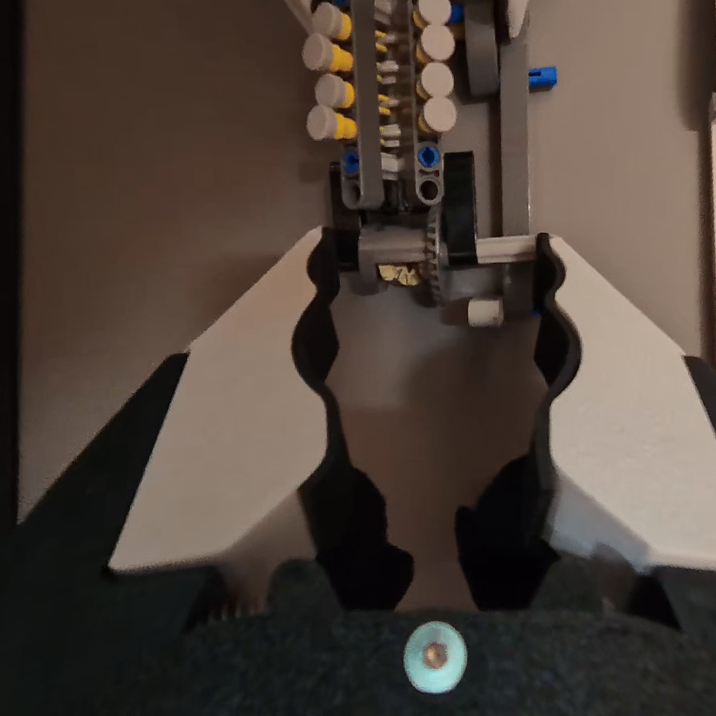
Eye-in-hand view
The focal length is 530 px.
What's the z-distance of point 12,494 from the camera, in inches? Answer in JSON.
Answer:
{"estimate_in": 9.7}
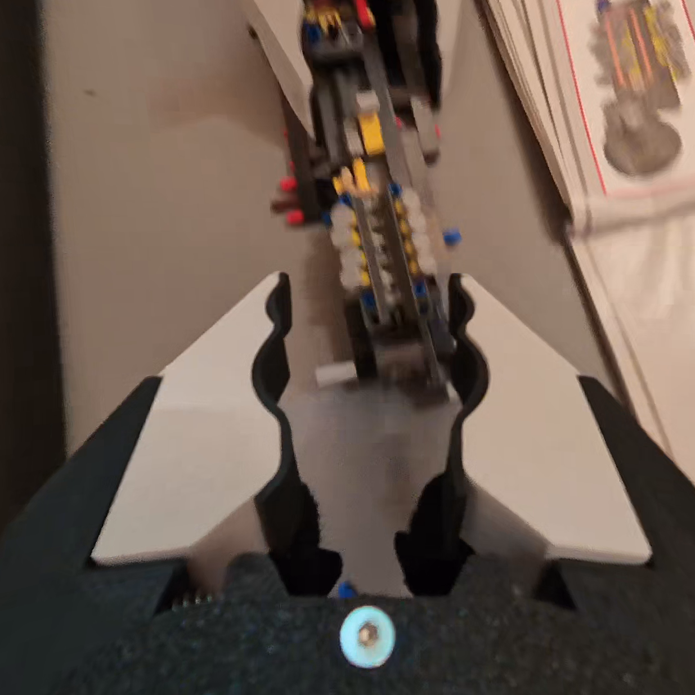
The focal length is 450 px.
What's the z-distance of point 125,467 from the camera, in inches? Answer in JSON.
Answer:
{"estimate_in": 3.0}
